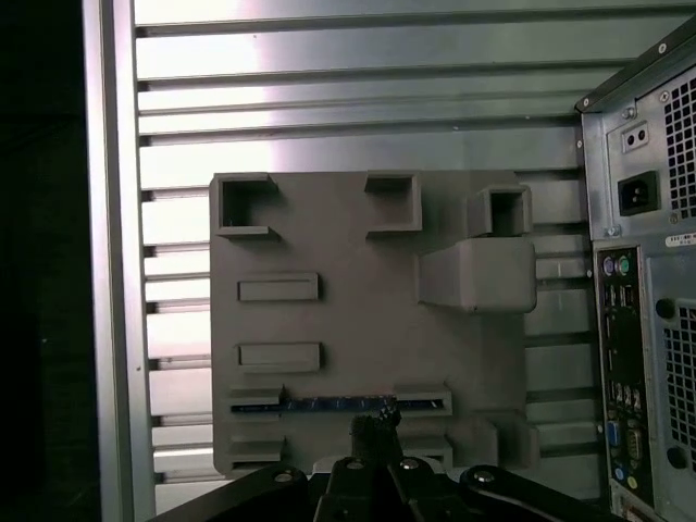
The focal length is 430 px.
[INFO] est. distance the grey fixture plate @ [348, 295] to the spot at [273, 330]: 5.7 centimetres
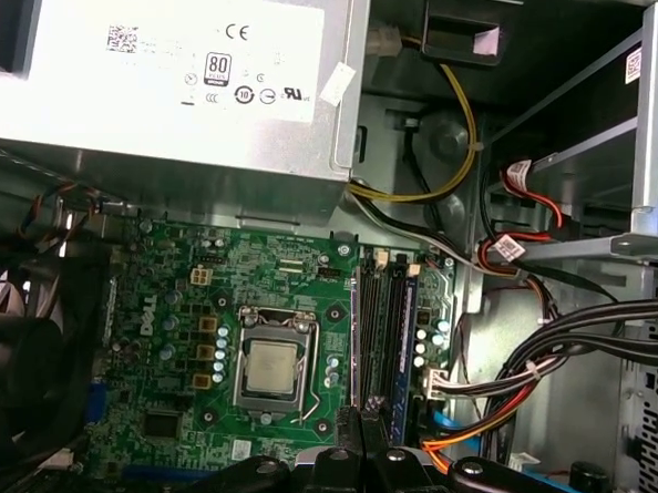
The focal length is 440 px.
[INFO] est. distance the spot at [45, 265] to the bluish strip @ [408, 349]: 20.5 centimetres
